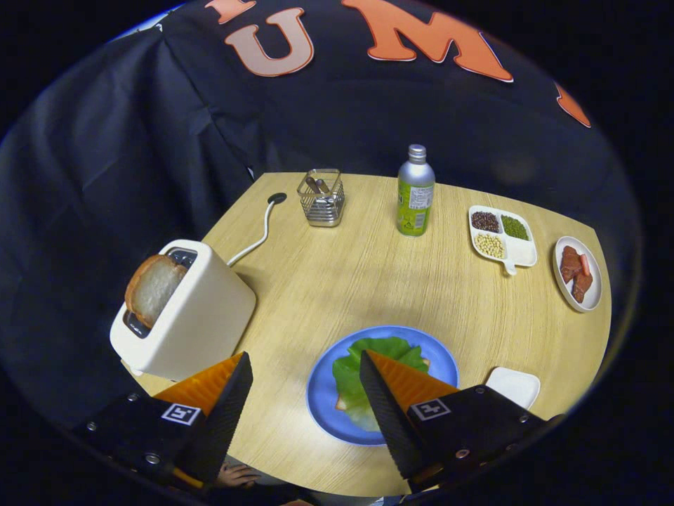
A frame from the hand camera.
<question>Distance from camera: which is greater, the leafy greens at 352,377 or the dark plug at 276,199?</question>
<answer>dark plug</answer>
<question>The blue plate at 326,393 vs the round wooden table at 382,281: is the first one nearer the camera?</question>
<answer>yes</answer>
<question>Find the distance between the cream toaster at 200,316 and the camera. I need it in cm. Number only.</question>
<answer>25.0</answer>
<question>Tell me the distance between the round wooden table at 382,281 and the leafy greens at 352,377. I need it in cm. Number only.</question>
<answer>19.1</answer>
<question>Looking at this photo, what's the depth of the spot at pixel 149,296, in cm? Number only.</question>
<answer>19.8</answer>
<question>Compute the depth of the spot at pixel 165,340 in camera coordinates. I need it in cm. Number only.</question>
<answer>19.4</answer>
